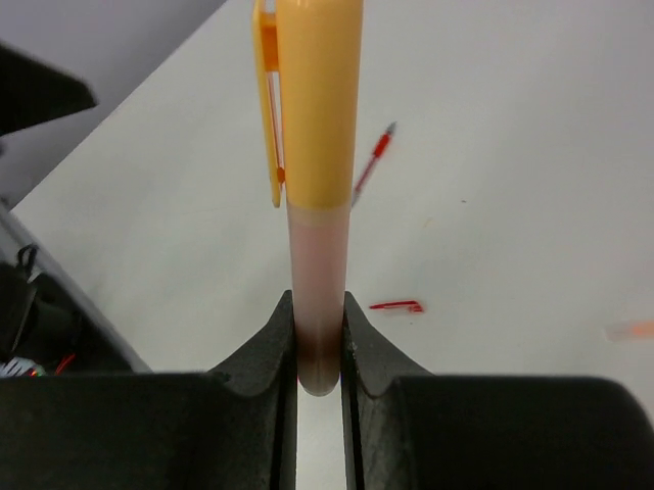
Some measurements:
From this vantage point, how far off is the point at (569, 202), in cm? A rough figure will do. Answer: Depth: 39 centimetres.
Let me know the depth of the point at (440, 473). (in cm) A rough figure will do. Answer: 3 centimetres.
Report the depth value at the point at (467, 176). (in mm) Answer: The depth is 433 millimetres.
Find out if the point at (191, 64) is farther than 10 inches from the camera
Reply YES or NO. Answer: YES
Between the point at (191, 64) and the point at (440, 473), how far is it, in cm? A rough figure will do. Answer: My estimate is 71 centimetres.
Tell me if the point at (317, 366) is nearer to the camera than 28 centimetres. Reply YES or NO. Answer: YES
